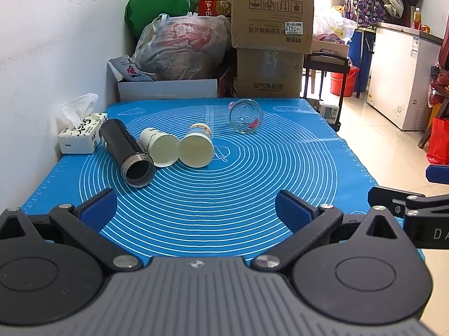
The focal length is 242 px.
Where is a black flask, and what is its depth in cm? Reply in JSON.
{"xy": [125, 149], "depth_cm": 42.8}
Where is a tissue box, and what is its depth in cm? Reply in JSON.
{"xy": [81, 133], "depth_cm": 51.7}
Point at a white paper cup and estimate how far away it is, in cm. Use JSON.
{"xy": [159, 143], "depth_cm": 46.2}
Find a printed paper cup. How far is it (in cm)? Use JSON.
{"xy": [196, 145], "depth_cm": 45.9}
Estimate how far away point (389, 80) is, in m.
1.618
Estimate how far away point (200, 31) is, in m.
0.843
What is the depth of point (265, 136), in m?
0.573
